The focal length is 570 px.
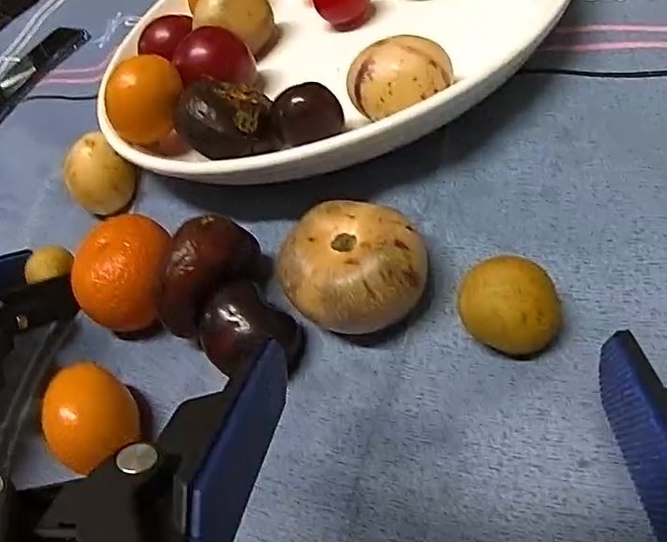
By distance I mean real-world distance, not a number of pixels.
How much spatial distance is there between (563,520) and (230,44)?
229 mm

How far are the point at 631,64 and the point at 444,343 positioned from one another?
13.9cm

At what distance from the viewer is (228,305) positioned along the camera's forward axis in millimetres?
173

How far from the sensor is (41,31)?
1.588ft

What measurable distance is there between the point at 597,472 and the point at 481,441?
0.03m

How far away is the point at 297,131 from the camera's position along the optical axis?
0.21 meters

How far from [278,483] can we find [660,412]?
110mm

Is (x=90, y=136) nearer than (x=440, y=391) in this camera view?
No

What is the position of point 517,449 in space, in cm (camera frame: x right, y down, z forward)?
(4.6, 4.7, 13.8)

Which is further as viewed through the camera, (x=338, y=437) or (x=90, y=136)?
(x=90, y=136)

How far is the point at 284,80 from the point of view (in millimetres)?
269

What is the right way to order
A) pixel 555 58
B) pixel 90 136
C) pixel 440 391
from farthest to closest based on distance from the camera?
pixel 90 136 → pixel 555 58 → pixel 440 391

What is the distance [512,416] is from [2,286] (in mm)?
225

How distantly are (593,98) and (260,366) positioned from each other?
164mm

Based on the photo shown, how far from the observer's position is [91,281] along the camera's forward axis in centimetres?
19.4

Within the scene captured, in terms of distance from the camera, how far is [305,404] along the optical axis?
0.17m

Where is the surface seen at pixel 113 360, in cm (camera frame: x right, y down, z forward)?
(-8.6, 3.6, 20.9)

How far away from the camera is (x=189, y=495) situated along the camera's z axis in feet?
0.26

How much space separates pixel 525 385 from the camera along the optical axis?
0.483 ft

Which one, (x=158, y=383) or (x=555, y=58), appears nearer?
(x=158, y=383)

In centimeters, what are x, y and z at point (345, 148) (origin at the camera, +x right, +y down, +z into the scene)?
(0.4, -4.0, 18.6)

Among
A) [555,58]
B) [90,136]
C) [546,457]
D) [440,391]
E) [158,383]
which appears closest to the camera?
[546,457]

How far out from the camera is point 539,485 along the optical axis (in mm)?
131
